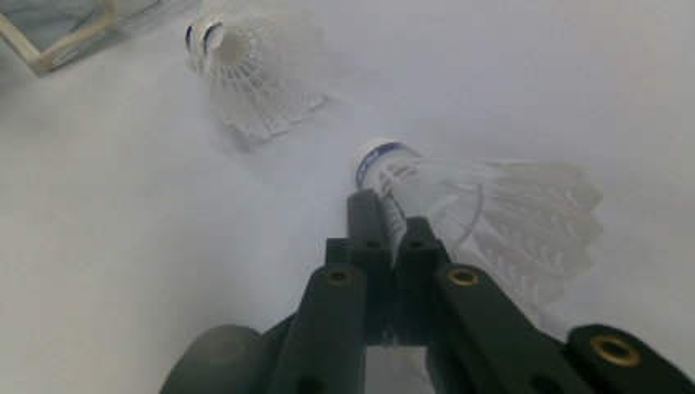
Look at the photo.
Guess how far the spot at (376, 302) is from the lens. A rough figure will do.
8 centimetres

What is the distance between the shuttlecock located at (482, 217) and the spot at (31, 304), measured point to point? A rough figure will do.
19 centimetres

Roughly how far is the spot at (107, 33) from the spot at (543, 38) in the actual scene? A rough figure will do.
30 centimetres

